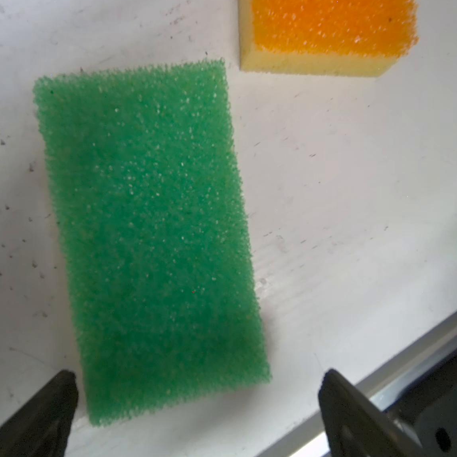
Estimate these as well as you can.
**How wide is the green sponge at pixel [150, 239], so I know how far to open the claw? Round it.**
approx. 7 cm

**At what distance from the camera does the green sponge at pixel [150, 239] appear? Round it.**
approx. 9 cm

